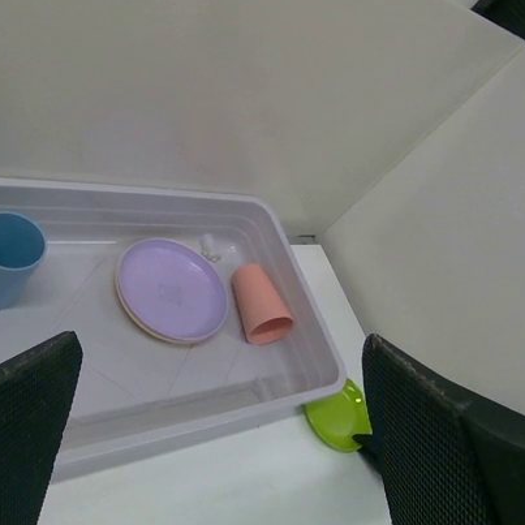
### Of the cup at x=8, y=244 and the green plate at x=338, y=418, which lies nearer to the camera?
the cup

